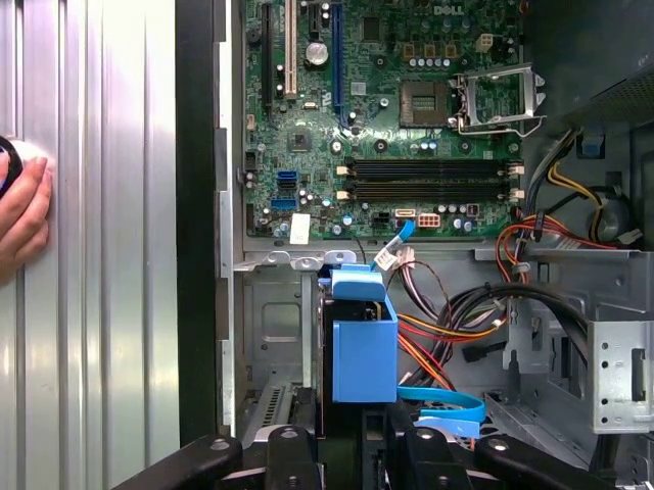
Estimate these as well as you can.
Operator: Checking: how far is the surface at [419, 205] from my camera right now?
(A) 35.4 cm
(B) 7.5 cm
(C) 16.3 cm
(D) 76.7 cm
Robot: A
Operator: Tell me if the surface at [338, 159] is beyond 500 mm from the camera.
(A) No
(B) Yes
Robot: A
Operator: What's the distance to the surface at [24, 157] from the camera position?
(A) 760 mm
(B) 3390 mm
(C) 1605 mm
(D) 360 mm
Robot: D
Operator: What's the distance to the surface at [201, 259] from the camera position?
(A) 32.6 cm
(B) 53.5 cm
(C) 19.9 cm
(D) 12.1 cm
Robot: C
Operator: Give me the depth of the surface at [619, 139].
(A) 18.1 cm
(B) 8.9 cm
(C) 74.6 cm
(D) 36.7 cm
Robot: D
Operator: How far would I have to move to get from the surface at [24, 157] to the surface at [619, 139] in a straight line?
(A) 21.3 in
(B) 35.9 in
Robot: A
